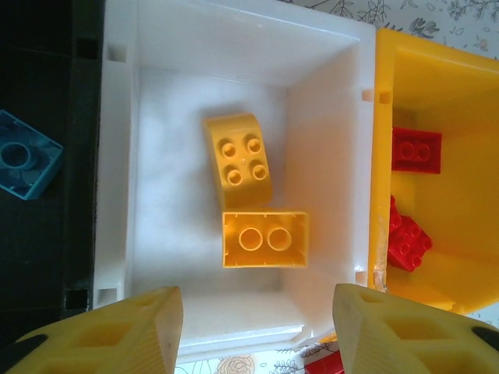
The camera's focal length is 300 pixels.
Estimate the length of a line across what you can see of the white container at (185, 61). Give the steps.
Physical span ≈ 11.8 cm
Edges: (98, 176), (369, 186)
Span in the image = √((369 - 98)² + (186 - 176)²) = 271 px
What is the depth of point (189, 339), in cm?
15.7
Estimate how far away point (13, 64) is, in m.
0.157
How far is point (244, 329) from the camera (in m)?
0.168
